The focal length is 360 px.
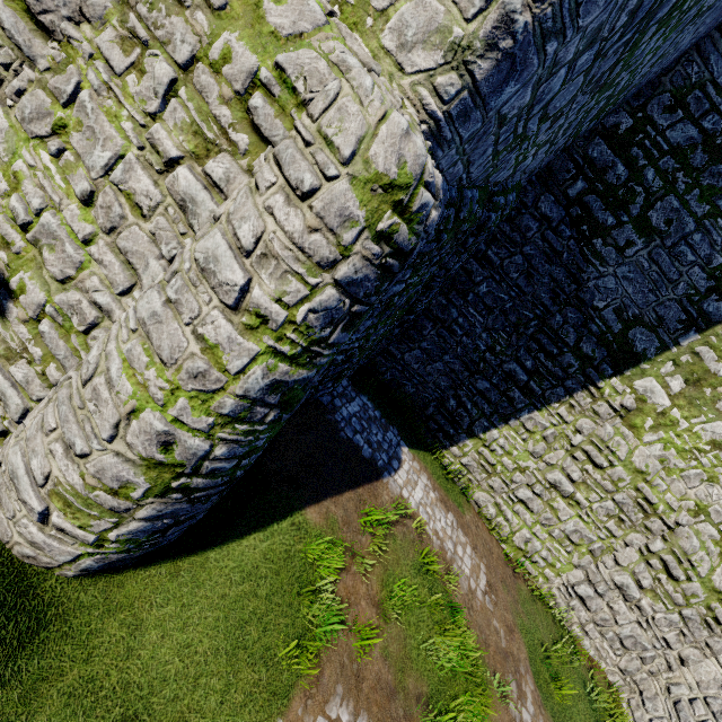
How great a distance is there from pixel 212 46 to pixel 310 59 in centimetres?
87

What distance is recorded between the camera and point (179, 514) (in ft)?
13.1

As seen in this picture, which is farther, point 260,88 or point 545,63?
point 545,63

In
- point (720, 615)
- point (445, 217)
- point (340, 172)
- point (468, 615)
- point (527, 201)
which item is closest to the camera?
point (340, 172)

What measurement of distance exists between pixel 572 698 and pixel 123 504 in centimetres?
1223

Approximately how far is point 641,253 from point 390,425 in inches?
319

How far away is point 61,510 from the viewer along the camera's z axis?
3.54 metres

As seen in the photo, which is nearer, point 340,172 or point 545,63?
point 340,172

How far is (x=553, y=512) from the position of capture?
11289 millimetres

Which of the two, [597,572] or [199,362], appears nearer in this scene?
[199,362]

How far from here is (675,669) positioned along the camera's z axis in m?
11.4

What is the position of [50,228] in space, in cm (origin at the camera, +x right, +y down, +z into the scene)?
(-306, -130, 355)

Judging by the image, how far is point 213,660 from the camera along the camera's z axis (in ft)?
14.6

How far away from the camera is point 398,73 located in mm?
3141

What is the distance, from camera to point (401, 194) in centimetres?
287

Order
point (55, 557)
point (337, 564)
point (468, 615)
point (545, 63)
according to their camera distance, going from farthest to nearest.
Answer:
1. point (468, 615)
2. point (337, 564)
3. point (55, 557)
4. point (545, 63)

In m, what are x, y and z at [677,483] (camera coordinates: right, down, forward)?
(9.30, 3.60, 10.61)

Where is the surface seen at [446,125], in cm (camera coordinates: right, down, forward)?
(81, -223, 343)

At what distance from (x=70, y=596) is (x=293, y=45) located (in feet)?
19.8

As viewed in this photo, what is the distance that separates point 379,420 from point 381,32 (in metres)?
8.17

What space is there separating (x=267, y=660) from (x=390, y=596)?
288cm

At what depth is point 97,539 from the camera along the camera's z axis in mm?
3768

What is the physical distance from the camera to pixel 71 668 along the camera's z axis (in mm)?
3768
